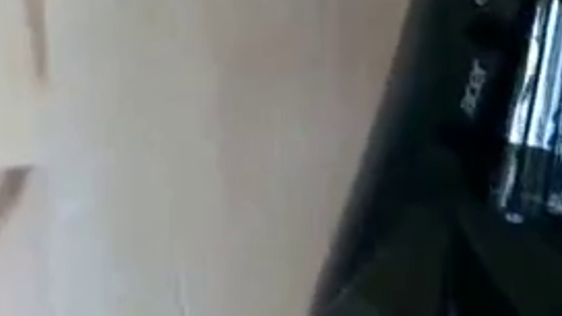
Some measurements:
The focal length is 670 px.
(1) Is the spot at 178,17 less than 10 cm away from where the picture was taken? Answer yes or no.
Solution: No.
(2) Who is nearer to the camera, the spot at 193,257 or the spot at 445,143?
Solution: The spot at 445,143.
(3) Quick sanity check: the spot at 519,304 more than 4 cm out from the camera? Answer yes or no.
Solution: Yes.
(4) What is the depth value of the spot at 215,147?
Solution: Approximately 16.2 cm.
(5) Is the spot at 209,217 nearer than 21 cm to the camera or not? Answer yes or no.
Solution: Yes.
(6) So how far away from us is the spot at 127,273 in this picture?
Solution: Approximately 16.8 cm.
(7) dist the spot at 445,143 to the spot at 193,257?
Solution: Approximately 7.2 cm.
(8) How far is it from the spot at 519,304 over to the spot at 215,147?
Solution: Approximately 10.4 cm.
